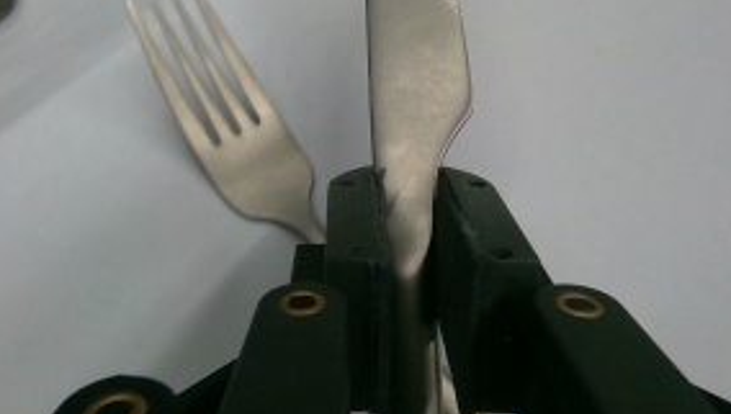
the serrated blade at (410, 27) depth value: 4.0 in
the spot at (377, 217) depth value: 3.5 in
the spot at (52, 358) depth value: 4.6 in
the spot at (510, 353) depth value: 3.0 in
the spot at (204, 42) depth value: 6.2 in
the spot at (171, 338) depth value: 4.8 in
